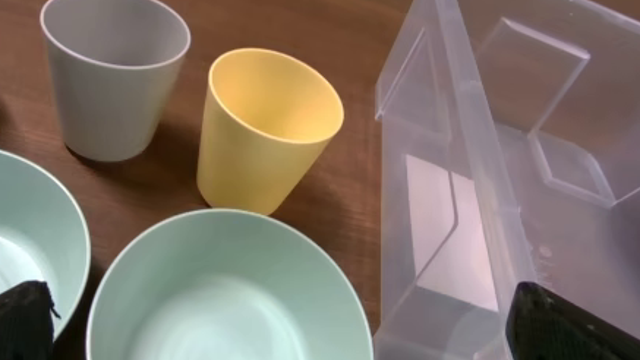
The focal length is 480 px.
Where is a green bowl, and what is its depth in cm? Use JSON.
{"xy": [229, 321], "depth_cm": 24.2}
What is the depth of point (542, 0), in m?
0.405
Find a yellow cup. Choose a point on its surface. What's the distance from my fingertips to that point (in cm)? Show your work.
Where the fingertips would meet: pixel (279, 305), depth ≈ 9.5 cm
Yellow cup: pixel (274, 111), depth ≈ 30.1 cm
Forward = object depth − fingertip depth = 30.1 − 9.5 = 20.6 cm
Right of the fingertips ≈ -0.5 cm
Down from the fingertips ≈ -5.0 cm
Straight-line distance = √(forward² + right² + down²) = √(20.6² + (-0.5)² + (-5.0)²) = 21.2 cm
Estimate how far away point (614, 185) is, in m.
0.450
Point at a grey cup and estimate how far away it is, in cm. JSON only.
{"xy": [117, 38], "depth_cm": 29.3}
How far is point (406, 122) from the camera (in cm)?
34.7
